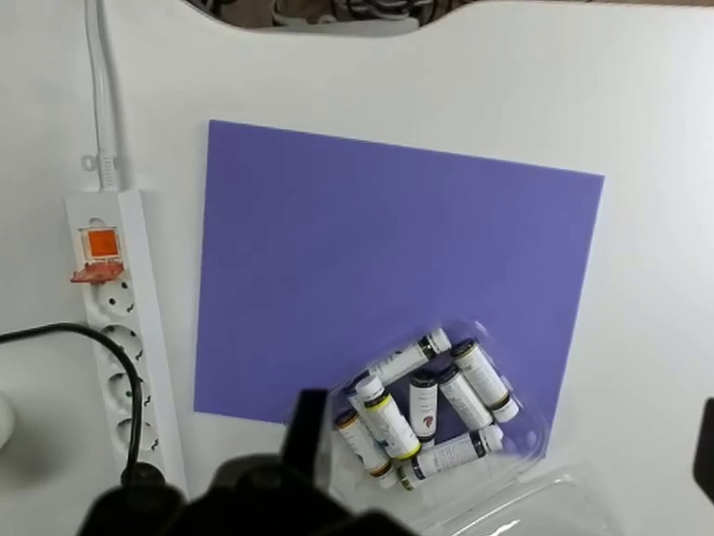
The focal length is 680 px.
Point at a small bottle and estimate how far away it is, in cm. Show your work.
Pixel: (471, 360)
Endpoints: (459, 342), (512, 418)
Span in pixels = √((512 - 459)² + (418 - 342)²) = 93 px
True span ≈ 8.3 cm
Distance from the camera = focal length · true span / span in pixels = 680 · 8.3 / 93 = 60.7 cm
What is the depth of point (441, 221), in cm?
57.1
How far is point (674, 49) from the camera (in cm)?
53.1
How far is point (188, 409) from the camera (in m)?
0.626
